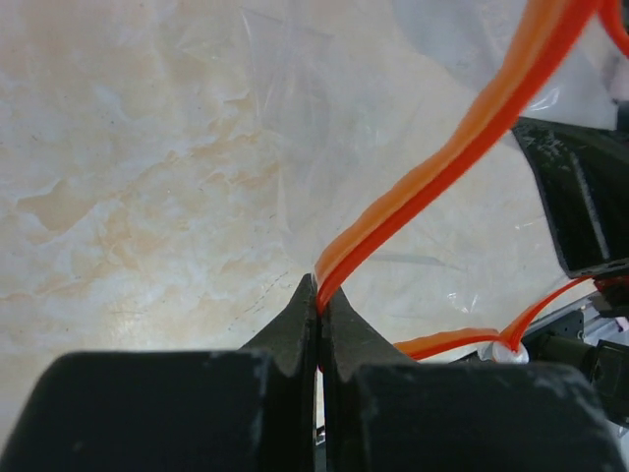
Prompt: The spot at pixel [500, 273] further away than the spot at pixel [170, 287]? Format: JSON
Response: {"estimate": true}

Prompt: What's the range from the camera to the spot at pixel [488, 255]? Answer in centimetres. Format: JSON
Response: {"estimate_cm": 46.8}

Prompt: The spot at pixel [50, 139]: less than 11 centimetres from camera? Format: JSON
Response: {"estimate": false}

